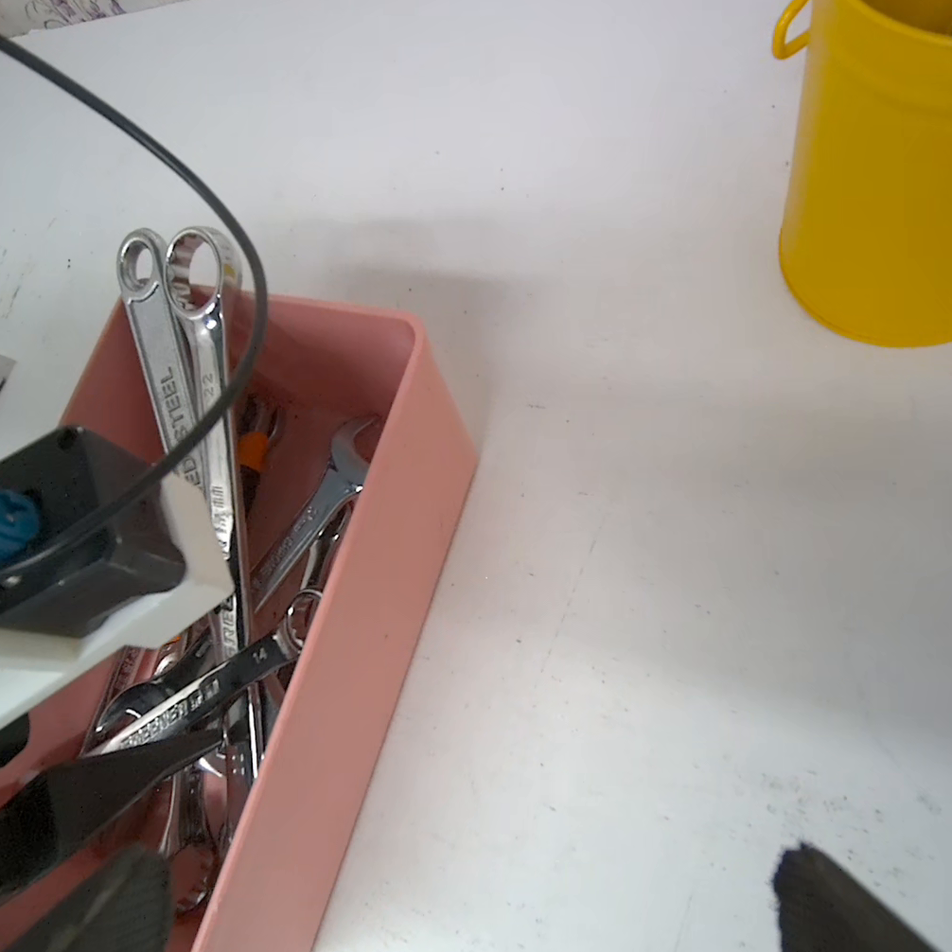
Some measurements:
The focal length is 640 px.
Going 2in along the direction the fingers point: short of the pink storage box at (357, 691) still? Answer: Yes.
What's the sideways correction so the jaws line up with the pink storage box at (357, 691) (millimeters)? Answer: 35mm to the left.
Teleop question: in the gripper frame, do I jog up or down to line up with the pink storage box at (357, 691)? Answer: Down.
